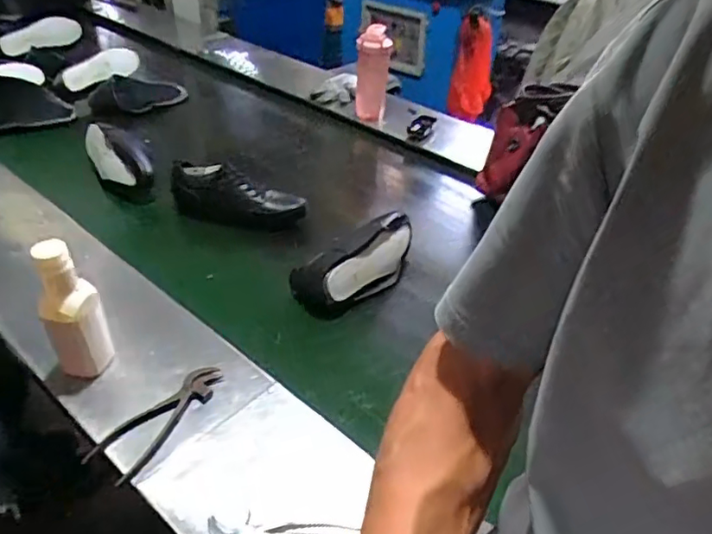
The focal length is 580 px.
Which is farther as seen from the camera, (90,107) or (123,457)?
(90,107)

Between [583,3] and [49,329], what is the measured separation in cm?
181.4

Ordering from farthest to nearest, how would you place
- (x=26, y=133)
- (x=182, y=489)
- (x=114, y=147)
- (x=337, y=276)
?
(x=26, y=133) > (x=114, y=147) > (x=337, y=276) > (x=182, y=489)

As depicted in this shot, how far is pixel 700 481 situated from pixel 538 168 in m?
0.170

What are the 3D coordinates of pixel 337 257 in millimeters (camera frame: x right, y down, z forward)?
(-31, -15, 978)

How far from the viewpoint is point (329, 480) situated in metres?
0.706

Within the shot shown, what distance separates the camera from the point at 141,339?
2.875ft

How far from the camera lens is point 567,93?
49.63 inches

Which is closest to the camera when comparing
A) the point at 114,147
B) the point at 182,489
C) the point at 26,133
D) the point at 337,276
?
the point at 182,489

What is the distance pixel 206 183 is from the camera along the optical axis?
1158mm

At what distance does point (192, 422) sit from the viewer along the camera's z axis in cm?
77.1

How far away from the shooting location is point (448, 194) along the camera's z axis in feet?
4.393

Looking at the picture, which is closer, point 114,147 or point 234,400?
point 234,400

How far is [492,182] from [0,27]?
2.083 metres

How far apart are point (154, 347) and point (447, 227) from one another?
27.82 inches

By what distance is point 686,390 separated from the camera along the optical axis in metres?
0.254

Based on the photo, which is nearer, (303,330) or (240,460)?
(240,460)

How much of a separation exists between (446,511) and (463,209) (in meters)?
1.025

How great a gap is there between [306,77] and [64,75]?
2.374 feet

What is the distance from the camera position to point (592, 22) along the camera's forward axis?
72.68 inches

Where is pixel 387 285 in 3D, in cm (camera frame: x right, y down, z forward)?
(5.7, 3.3, 105.0)

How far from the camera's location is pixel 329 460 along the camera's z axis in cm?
73.7

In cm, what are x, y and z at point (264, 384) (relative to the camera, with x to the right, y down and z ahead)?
(-12.9, 16.7, 82.5)
